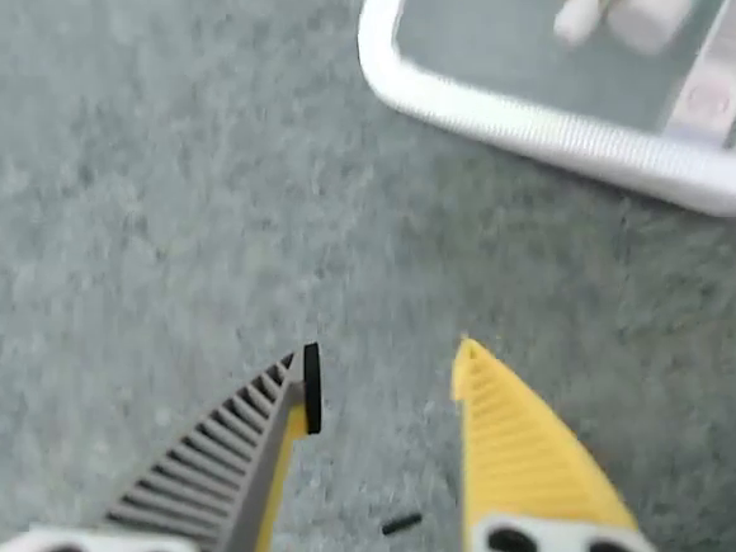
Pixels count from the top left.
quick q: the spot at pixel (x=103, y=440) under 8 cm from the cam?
No
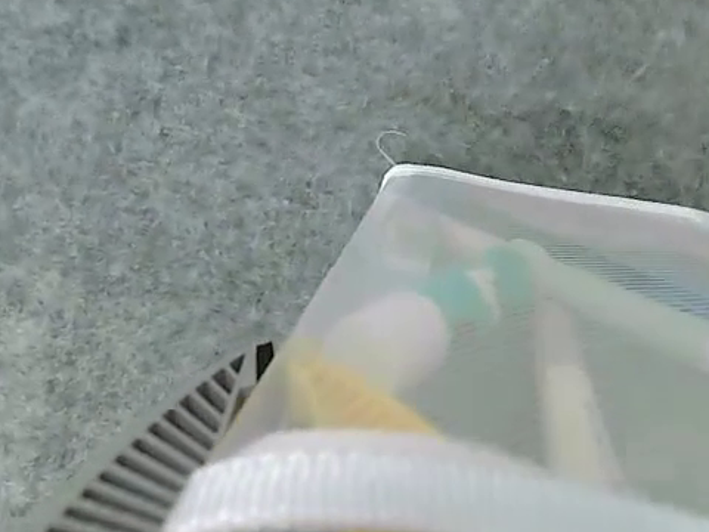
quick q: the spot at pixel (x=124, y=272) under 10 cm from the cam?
No
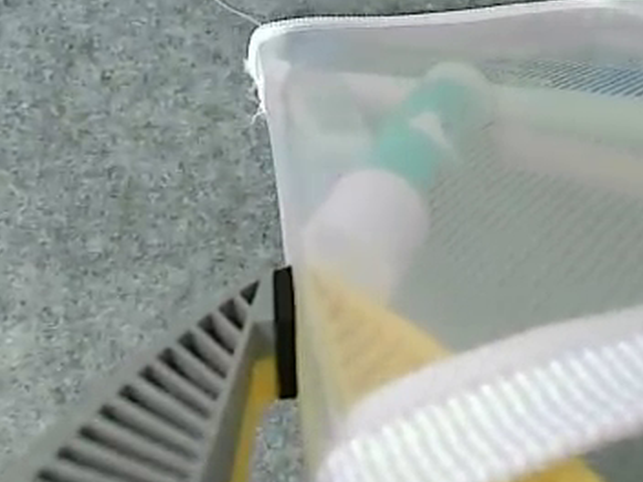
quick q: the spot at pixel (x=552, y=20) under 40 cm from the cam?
Yes
